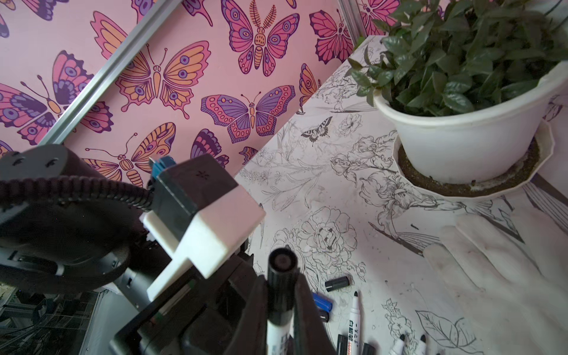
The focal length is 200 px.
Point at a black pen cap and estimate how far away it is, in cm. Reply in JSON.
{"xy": [282, 260], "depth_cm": 8.4}
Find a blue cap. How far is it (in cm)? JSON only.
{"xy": [324, 305], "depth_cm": 29.3}
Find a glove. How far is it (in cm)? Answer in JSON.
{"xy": [509, 293], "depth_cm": 20.1}
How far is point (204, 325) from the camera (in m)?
0.11
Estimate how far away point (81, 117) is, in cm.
47.4
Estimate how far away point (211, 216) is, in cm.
8.4
